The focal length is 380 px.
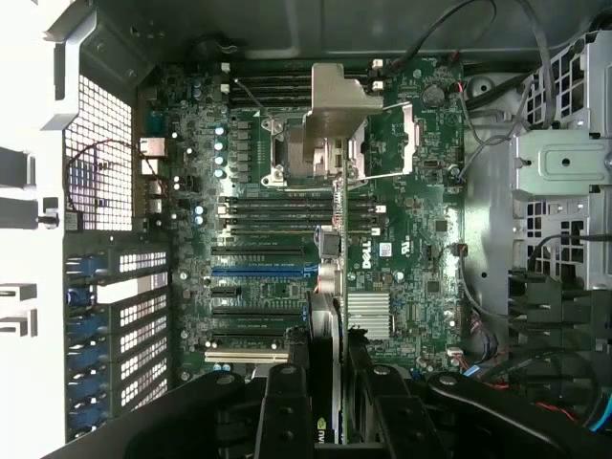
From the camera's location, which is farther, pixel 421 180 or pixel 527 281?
pixel 421 180

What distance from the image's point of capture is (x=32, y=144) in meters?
0.403

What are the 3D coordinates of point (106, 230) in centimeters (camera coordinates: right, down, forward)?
(-15.7, -0.2, 29.6)

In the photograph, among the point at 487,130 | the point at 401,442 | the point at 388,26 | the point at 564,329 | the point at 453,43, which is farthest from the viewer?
the point at 487,130

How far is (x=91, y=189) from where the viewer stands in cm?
27.5

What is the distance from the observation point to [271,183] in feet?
1.204

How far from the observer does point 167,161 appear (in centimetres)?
36.5

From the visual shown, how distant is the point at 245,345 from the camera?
372 millimetres

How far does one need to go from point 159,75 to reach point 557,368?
43.7cm

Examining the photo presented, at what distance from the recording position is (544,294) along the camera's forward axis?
28.5cm

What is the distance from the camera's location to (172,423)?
8.3 centimetres

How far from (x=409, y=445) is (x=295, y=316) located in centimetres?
29.8

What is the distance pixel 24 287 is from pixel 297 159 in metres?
0.306

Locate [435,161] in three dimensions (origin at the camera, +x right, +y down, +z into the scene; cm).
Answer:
(12.1, -6.8, 35.0)

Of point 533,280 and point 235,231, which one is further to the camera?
point 235,231

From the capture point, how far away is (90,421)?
0.257 meters

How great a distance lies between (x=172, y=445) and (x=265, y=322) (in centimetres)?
29.0

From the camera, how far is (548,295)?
0.284 m

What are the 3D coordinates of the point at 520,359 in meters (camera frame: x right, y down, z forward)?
(0.158, 0.092, 0.274)

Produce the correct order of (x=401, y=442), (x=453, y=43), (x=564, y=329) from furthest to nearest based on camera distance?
(x=453, y=43) > (x=564, y=329) > (x=401, y=442)

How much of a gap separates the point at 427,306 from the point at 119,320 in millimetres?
270

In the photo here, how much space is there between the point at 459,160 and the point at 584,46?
0.122 meters

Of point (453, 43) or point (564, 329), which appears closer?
point (564, 329)
